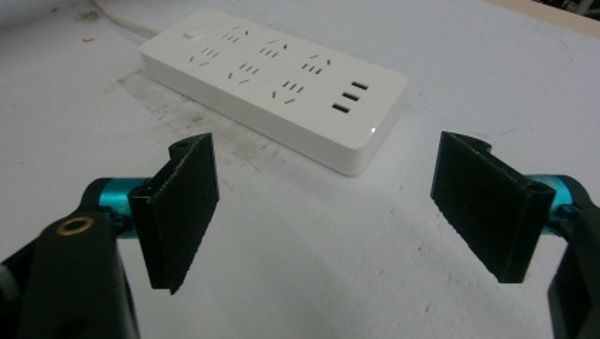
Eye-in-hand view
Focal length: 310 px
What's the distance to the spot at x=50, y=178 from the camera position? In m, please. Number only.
0.221
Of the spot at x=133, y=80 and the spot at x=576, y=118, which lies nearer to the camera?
spot at x=576, y=118
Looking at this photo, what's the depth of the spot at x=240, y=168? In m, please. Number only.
0.221
